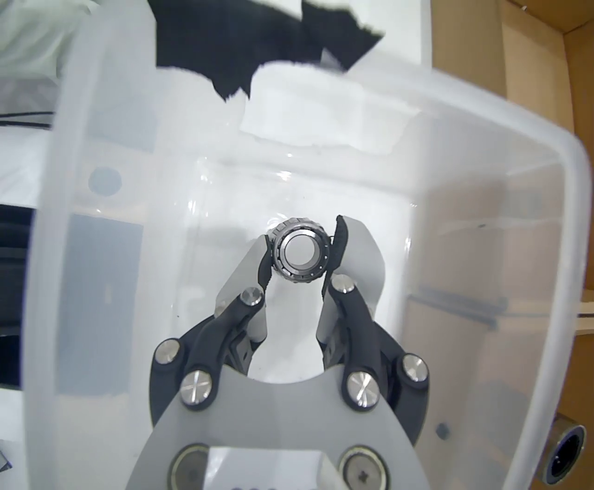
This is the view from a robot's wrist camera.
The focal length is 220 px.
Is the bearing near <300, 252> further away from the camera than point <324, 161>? No.
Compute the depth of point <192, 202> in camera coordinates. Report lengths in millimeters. The camera is 152mm from point <192, 202>.
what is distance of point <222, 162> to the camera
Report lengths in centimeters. Around 15.4cm.
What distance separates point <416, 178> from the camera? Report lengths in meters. Depth: 0.146m.
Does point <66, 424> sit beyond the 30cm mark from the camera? No.
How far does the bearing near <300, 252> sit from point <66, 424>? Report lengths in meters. Around 0.208m, point to point.
